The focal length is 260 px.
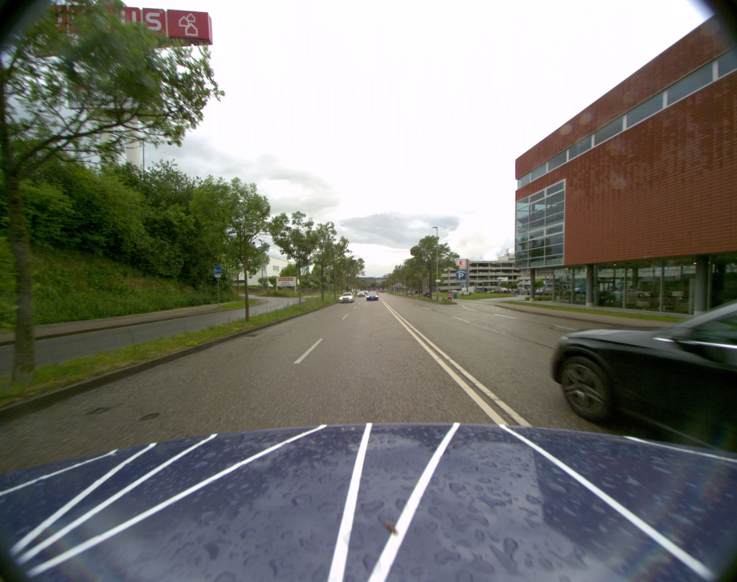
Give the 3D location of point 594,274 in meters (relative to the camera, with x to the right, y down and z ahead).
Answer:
(20.72, -1.81, 23.88)

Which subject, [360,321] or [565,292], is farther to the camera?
[565,292]

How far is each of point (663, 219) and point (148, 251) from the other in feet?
115

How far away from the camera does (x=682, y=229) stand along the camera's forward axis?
53.9 ft

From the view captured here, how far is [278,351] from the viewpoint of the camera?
7.60m

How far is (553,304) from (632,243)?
34.4 ft

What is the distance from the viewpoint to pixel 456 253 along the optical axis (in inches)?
1555

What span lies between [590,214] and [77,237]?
119 ft

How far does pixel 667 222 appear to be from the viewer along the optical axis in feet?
56.5

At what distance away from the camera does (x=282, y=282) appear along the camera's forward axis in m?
41.7

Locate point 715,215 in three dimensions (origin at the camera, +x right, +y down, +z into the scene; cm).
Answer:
(1993, -452, 1493)

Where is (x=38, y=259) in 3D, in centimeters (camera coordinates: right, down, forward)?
(-1582, -164, 1234)

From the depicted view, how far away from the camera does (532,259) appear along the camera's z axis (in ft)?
97.2

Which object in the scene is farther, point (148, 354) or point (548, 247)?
point (548, 247)

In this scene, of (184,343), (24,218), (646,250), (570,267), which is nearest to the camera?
(184,343)

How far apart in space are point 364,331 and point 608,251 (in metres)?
22.8

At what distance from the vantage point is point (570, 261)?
2464 cm

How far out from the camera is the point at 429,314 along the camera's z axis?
18249 mm

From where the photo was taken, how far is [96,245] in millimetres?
15580

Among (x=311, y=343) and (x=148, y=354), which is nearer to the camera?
(x=148, y=354)

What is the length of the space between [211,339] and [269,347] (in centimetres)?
223

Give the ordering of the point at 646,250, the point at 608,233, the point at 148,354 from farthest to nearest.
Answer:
the point at 608,233 > the point at 646,250 > the point at 148,354

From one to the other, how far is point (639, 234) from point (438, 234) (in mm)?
20499
